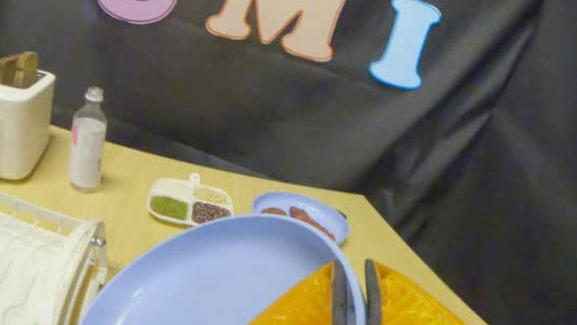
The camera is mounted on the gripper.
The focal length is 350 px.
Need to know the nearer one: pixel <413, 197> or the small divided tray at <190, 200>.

small divided tray at <190, 200>

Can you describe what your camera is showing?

A light wooden table holds dishes and kitchen items in front of a black cloth with colourful letters, while gripper fingers and something orange show at the bottom.

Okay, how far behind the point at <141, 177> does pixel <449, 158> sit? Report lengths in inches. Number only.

12.3

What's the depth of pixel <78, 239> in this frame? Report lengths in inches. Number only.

13.3

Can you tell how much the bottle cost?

No, I can't tell its price from the photo.

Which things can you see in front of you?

I can see blue plates, a small divided dish, a bottle, a white container with brown pieces sticking out, a white rack and large letters on a dark backdrop.

